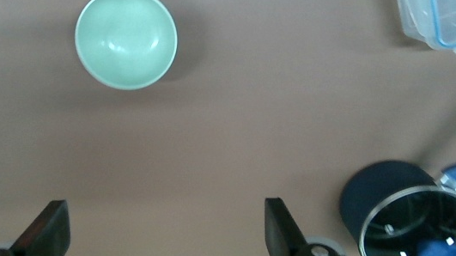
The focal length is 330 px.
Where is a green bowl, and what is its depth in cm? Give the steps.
Pixel: (125, 31)
Endpoints: (89, 2), (162, 75)
Size in pixels = sqrt((162 - 89)^2 + (75 - 2)^2) = 103 px
Actual size: about 13.7 cm
Distance = focal length * actual size / size in pixels = 330 * 13.7 / 103 = 43.9 cm
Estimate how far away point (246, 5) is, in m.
0.477
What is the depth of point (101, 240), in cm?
60.1
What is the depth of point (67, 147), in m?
0.547
